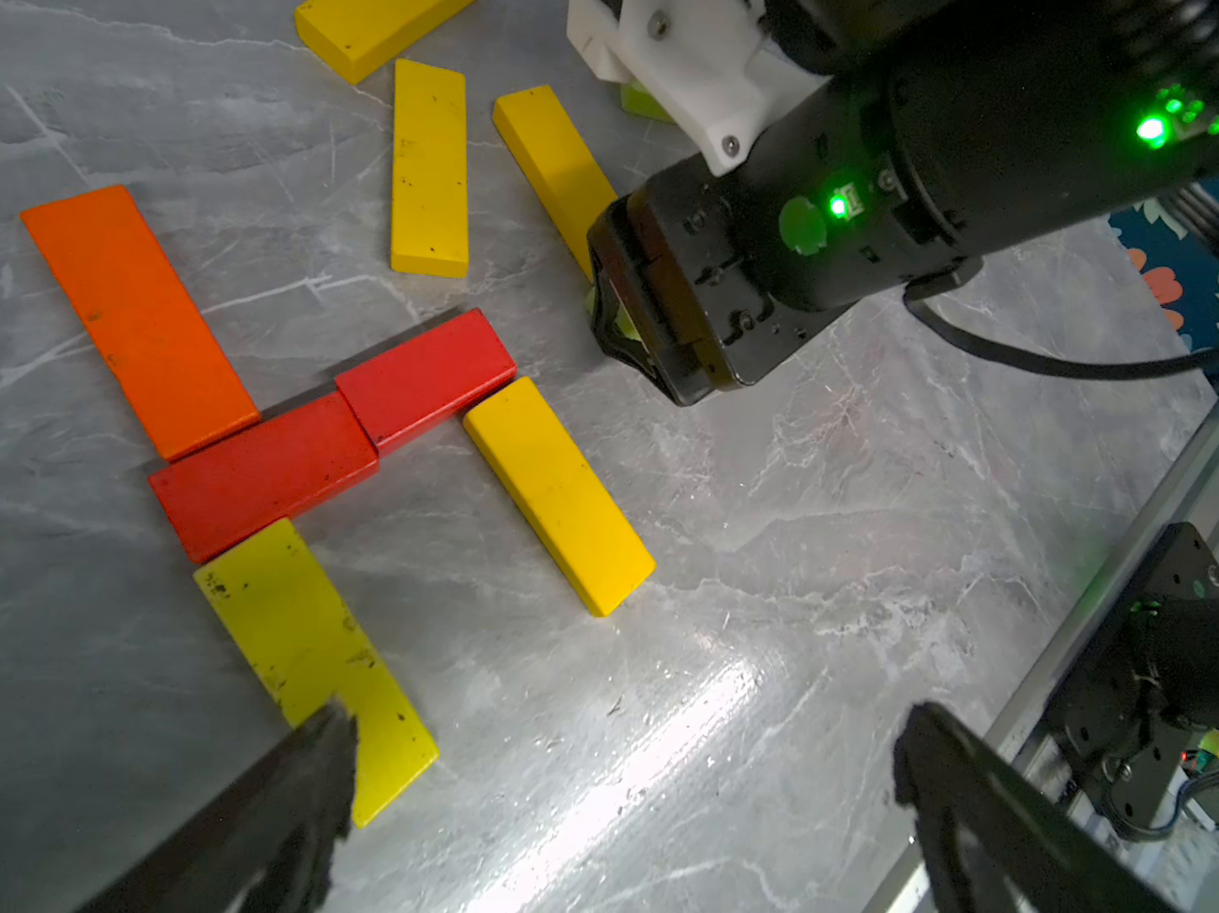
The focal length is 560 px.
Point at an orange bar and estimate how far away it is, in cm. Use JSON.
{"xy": [193, 406], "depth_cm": 18.4}
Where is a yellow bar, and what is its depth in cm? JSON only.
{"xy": [311, 655], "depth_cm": 17.7}
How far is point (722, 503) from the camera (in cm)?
26.3
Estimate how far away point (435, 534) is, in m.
0.21
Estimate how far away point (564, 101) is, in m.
0.29
